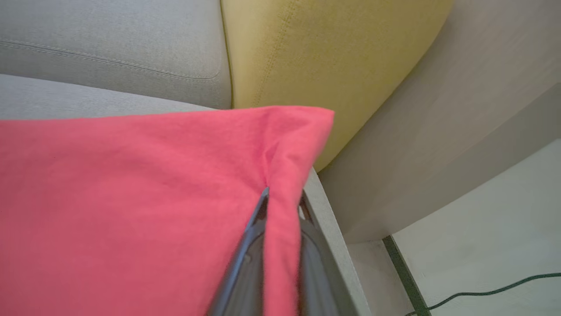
Distance, the grey wall panel at (x=438, y=131) to pixel (x=432, y=46)? Answer in mm. Use a full sentence.
=> As the crow flies, the grey wall panel at (x=438, y=131) to pixel (x=432, y=46) is 165 mm.
Distance, pixel (x=369, y=134) to pixel (x=466, y=215)? Answer in mm. Use a full sentence.
=> As the crow flies, pixel (x=369, y=134) to pixel (x=466, y=215) is 370 mm.
Distance, pixel (x=247, y=64) to pixel (x=112, y=96)? Answer in mm. Use a full sentence.
=> As the crow flies, pixel (x=247, y=64) to pixel (x=112, y=96) is 229 mm.
Distance, pixel (x=108, y=98) to pixel (x=48, y=20)? Answer in mm. Use a full sentence.
=> As the crow flies, pixel (x=108, y=98) to pixel (x=48, y=20) is 217 mm.
Compared to the grey wall panel at (x=438, y=131), how much farther from the lens is pixel (x=466, y=215)? Answer in mm. Use a full sentence.
=> Compared with the grey wall panel at (x=438, y=131), pixel (x=466, y=215) is farther from the lens by 176 mm.
